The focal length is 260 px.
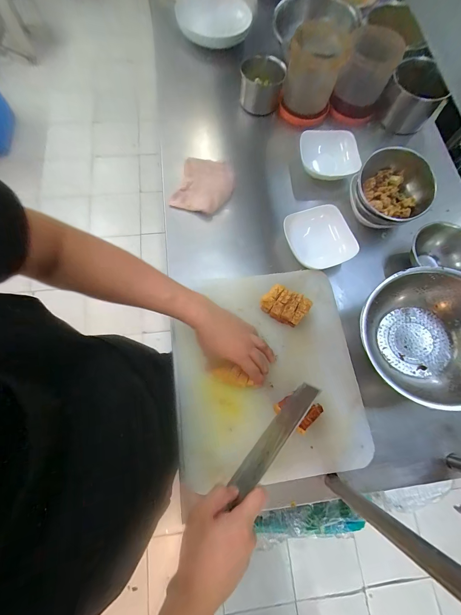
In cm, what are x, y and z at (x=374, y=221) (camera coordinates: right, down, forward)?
(33.9, -20.2, 62.0)

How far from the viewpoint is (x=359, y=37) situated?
0.68m

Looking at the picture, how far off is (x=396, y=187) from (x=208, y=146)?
485 millimetres

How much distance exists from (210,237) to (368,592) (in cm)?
158.8

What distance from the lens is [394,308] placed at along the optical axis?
54.9cm

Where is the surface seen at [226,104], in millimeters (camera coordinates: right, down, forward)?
(-13, -749, 973)

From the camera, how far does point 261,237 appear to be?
0.65 meters

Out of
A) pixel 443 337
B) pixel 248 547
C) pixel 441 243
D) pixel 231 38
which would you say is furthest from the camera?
pixel 231 38

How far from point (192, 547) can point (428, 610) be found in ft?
5.21

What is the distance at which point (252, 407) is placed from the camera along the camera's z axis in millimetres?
491

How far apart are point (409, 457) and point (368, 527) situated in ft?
3.35

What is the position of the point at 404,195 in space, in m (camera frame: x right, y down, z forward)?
(0.406, -0.262, 0.615)

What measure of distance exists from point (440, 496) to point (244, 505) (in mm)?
964

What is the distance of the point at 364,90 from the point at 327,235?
1.565ft

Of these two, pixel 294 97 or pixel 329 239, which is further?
pixel 294 97

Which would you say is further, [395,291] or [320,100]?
[320,100]

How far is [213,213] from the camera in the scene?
0.65 m

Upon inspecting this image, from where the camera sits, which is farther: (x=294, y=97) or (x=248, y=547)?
(x=294, y=97)

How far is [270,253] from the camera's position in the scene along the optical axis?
0.64 meters

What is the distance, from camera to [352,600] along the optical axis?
3.647 ft

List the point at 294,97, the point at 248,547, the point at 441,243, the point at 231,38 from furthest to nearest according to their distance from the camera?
the point at 231,38, the point at 294,97, the point at 441,243, the point at 248,547

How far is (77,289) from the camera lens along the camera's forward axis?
37.9 cm

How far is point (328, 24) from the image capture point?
637 mm
